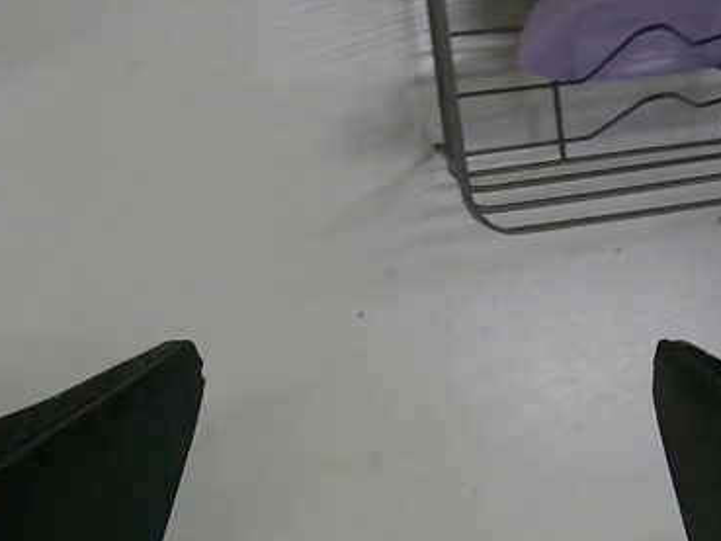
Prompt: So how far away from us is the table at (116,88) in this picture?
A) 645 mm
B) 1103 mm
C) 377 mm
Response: C

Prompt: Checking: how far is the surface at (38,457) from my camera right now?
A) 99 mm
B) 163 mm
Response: A

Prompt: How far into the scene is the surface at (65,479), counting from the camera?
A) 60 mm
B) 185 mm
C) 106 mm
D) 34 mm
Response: C

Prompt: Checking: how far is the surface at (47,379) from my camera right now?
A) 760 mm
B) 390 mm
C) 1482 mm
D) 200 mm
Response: B

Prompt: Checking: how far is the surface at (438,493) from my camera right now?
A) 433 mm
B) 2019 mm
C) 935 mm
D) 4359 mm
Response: A

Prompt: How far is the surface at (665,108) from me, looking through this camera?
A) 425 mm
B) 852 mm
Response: A

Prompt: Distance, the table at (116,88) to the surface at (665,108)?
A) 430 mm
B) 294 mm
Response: B

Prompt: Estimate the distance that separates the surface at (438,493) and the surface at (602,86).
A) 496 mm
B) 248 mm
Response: B

